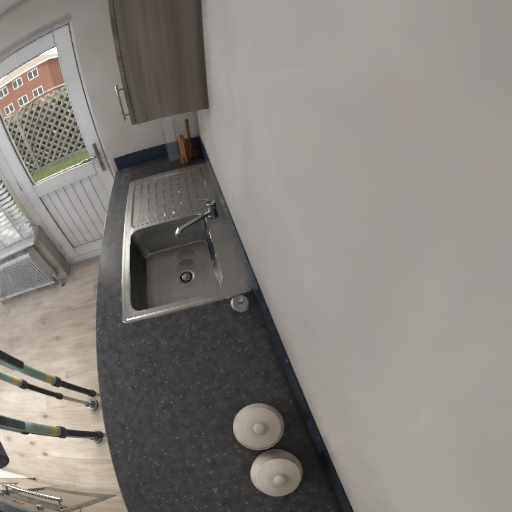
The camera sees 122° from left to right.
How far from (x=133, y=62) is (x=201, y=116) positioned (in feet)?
1.978

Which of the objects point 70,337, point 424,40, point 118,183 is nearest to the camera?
point 424,40

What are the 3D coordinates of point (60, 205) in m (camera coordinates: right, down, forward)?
(-1.643, -0.424, 1.532)

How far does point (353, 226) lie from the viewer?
0.216 m

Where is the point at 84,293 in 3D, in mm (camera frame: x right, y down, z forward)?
(-1584, 346, 1821)

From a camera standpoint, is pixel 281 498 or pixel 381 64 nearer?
pixel 381 64

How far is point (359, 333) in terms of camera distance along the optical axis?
0.247m

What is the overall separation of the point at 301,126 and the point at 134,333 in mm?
811

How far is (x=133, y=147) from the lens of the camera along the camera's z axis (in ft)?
4.435

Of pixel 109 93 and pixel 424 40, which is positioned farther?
pixel 109 93

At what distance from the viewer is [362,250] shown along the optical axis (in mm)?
212

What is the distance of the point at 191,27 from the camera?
0.550 meters

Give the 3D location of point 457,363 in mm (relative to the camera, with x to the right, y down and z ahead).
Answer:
(141, 75, 116)

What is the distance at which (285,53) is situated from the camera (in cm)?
21.8

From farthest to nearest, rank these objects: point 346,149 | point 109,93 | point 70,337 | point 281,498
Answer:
1. point 70,337
2. point 109,93
3. point 281,498
4. point 346,149

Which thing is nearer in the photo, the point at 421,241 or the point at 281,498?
the point at 421,241

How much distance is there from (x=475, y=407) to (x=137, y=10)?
1126mm

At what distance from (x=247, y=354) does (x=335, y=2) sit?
0.805 metres

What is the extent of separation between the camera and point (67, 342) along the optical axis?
151.8 cm

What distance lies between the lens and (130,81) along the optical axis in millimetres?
632

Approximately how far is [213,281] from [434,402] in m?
1.009

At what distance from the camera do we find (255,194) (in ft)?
1.730

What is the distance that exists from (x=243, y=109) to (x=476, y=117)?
0.455 m
